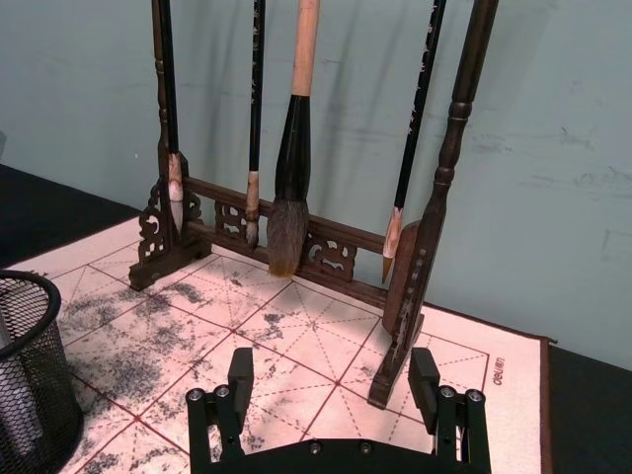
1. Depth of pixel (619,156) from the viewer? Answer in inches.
The camera is 11.7 inches from pixel (619,156).
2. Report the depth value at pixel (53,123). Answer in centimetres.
Close to 56.7 centimetres.
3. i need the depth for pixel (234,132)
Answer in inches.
I'd estimate 17.5 inches.
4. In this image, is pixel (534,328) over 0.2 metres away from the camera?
yes
